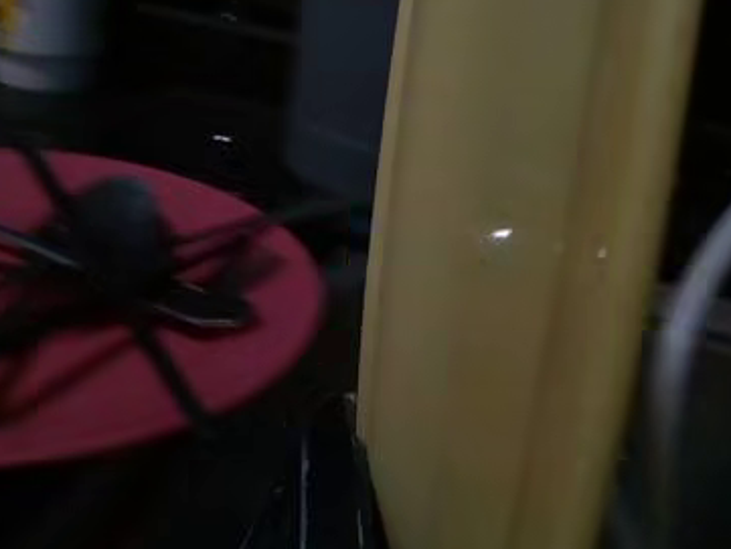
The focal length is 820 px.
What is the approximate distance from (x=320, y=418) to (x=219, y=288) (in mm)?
191

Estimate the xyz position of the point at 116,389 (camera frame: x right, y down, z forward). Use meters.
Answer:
(-0.069, 0.032, 0.220)

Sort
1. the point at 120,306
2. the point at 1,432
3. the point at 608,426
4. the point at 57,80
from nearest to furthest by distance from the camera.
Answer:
1. the point at 608,426
2. the point at 1,432
3. the point at 120,306
4. the point at 57,80

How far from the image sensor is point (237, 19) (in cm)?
52.5

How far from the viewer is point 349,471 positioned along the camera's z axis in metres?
0.078

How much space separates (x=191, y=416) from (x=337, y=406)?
107 mm

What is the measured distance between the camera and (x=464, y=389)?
0.071m

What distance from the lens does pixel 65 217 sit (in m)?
0.283

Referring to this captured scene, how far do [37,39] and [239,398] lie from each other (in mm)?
359

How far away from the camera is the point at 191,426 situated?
0.629ft

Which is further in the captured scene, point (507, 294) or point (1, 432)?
point (1, 432)

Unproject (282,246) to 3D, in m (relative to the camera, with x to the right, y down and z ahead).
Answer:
(-0.032, -0.011, 0.308)

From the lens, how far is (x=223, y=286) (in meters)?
0.279

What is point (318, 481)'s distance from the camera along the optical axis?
7.7 centimetres

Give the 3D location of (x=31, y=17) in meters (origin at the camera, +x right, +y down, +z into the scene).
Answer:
(-0.200, -0.154, 0.471)

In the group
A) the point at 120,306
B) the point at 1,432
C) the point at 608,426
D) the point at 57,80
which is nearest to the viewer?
the point at 608,426

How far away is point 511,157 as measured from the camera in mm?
69

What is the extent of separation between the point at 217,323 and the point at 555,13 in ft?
0.659

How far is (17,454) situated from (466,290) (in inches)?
5.04

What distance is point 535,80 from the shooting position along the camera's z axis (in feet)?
0.224

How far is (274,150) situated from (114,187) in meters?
0.178

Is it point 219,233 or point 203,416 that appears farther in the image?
point 219,233
